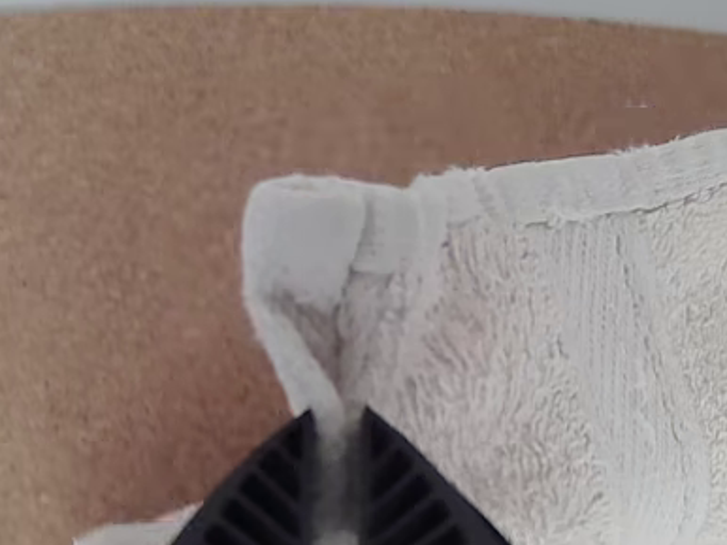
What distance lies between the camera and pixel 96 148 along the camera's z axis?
0.250 meters

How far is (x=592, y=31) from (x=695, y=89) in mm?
36

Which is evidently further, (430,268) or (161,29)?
(161,29)

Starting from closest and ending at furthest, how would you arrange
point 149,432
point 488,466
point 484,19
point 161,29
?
point 488,466 < point 149,432 < point 161,29 < point 484,19

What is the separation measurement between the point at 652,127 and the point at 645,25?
1.37 inches

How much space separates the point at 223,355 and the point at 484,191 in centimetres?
9.4

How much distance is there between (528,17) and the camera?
287 mm

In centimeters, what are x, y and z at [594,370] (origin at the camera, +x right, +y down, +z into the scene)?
(3.8, 1.6, 16.7)

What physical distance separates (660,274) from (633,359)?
17 mm

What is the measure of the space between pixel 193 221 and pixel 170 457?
57 millimetres

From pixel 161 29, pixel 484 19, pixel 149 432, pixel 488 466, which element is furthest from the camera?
pixel 484 19

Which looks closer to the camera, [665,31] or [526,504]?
[526,504]

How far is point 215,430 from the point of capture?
0.780ft

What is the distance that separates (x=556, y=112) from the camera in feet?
0.917

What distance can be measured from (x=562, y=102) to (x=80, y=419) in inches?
6.03

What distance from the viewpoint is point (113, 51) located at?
0.845ft

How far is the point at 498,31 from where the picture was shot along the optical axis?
283 millimetres

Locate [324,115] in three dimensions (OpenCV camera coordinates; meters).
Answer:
(-0.010, -0.040, 0.264)

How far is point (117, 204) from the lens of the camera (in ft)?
0.811

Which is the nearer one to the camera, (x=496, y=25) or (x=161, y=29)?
(x=161, y=29)

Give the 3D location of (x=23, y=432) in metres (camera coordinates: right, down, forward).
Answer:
(-0.079, 0.036, 0.228)

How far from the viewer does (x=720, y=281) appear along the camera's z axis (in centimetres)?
17.9

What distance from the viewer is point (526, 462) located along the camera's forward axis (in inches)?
6.30
